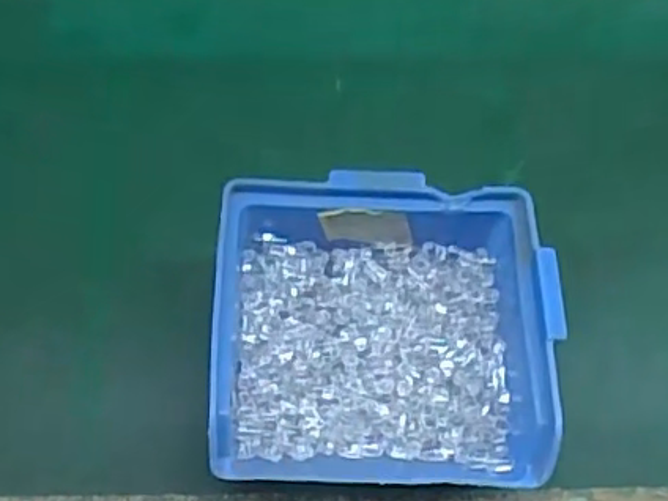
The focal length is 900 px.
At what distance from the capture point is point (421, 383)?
29.5 centimetres

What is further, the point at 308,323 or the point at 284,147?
the point at 284,147

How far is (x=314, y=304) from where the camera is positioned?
306 millimetres

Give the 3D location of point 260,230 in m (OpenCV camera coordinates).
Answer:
(-0.025, -0.007, 0.307)

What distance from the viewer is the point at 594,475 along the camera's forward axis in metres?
0.299

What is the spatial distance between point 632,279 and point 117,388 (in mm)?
195

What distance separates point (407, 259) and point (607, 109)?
0.124 metres

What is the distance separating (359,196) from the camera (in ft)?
0.970

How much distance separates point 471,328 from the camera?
30.3 cm

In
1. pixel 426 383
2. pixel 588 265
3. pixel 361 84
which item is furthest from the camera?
pixel 361 84

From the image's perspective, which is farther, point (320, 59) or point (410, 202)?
point (320, 59)

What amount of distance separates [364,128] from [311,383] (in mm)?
125

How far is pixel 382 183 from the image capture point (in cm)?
29.5

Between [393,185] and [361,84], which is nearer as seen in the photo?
[393,185]

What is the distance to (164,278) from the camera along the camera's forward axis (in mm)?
328

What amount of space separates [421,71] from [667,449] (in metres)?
0.179

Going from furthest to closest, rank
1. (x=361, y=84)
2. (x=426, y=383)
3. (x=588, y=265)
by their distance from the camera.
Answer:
(x=361, y=84) > (x=588, y=265) > (x=426, y=383)

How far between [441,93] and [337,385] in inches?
5.73

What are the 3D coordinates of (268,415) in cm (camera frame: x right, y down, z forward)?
(-2.1, 5.2, 28.2)

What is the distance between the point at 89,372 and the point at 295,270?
80 millimetres

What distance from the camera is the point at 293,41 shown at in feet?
1.273

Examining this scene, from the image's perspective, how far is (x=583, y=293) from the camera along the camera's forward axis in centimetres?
33.8

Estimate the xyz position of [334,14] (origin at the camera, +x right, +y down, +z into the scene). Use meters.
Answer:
(0.000, -0.101, 0.395)
